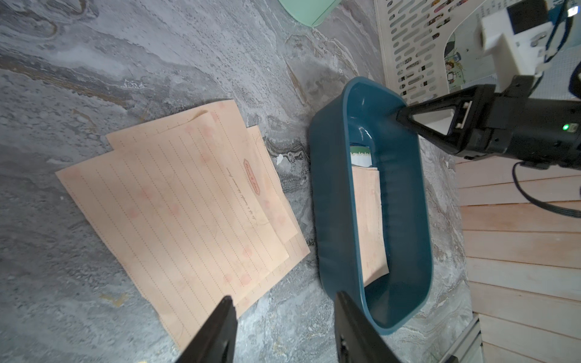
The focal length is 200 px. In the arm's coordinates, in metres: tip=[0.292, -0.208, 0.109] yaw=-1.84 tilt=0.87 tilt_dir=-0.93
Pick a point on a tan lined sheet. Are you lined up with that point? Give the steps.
Tan lined sheet: at (194, 243)
Going straight down, the gripper lands at: (219, 267)
Gap right in the picture ≈ -0.021 m
Gap up in the picture ≈ 0.019 m
Picture right, in the arm's axes = (cos(yaw), sin(yaw)) = (cos(-1.84), sin(-1.84)) = (-0.266, -0.964)
Picture up, in the arm's axes = (-sin(yaw), cos(yaw)) = (0.964, -0.266)
Move = gap right × picture right + gap up × picture up = -0.021 × (-0.266, -0.964) + 0.019 × (0.964, -0.266) = (0.024, 0.015) m
Target = tip + move = (0.292, -0.208) + (0.024, 0.015) = (0.316, -0.193) m
Distance to move = √(0.024² + 0.015²) = 0.028 m
Lined up (within 0.02 m)? 0.028 ≥ 0.02, so no
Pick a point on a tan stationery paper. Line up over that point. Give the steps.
Tan stationery paper: at (366, 175)
Going straight down, the gripper lands at: (219, 267)
Gap right in the picture ≈ 0.193 m
Gap up in the picture ≈ 0.095 m
Picture right, in the arm's axes = (cos(yaw), sin(yaw)) = (cos(-1.84), sin(-1.84)) = (-0.266, -0.964)
Picture up, in the arm's axes = (-sin(yaw), cos(yaw)) = (0.964, -0.266)
Move = gap right × picture right + gap up × picture up = 0.193 × (-0.266, -0.964) + 0.095 × (0.964, -0.266) = (0.040, -0.211) m
Target = tip + move = (0.292, -0.208) + (0.040, -0.211) = (0.332, -0.419) m
Distance to move = √(0.040² + (-0.211)²) = 0.215 m
Lined up before moving (within 0.02 m)? 0.215 ≥ 0.02, so no
